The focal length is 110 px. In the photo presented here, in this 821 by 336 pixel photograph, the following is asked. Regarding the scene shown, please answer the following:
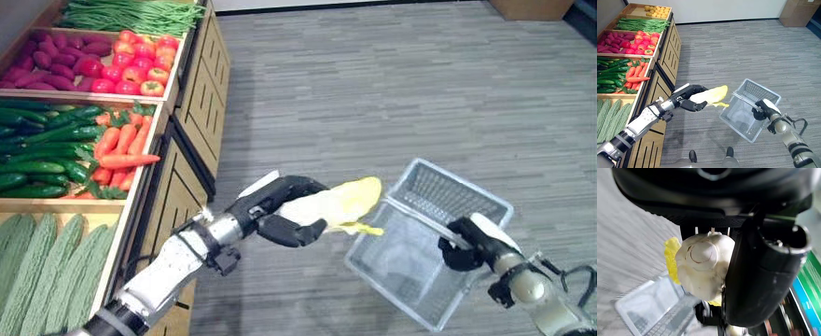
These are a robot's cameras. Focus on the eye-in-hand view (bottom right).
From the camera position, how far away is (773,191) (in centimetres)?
4.5

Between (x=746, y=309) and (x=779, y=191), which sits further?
(x=746, y=309)

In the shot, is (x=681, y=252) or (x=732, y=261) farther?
(x=681, y=252)

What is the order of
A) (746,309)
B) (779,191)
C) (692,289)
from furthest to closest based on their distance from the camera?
(692,289), (746,309), (779,191)

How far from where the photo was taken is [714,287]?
8.4 cm

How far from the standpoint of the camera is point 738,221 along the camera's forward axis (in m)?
0.072

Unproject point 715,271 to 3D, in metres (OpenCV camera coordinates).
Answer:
(0.001, 0.012, 0.084)

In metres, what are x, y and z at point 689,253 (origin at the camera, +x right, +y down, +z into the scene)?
(-0.021, -0.002, 0.089)

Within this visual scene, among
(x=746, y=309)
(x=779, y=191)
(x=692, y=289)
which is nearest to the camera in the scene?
(x=779, y=191)

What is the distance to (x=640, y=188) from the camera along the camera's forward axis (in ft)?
0.171

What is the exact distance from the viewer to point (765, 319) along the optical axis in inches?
2.90

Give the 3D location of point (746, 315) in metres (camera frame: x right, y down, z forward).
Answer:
(0.022, 0.040, 0.073)

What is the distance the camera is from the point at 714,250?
3.40 inches

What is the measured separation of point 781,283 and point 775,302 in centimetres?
1.6

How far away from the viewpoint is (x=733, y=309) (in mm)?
74

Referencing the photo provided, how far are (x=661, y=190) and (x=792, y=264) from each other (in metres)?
0.070

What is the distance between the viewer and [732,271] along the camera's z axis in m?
0.070

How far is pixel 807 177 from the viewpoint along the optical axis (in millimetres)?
39

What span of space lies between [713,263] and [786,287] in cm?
4.9

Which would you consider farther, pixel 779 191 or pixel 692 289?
pixel 692 289

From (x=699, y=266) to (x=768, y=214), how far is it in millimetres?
59

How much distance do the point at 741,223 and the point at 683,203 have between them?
3.9cm
